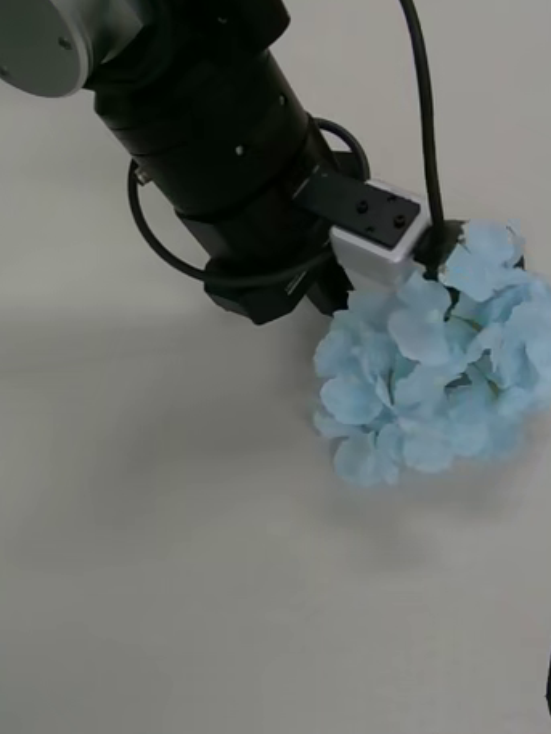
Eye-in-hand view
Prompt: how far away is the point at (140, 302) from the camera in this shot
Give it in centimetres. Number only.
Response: 46.4

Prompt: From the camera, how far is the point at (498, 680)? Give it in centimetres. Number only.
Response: 35.6

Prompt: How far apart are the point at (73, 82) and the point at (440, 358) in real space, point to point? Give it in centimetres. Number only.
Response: 22.1

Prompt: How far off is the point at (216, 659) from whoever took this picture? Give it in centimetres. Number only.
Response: 37.3

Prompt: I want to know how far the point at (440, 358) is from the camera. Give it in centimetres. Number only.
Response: 33.6

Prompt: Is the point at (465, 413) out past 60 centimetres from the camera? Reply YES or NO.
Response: NO.

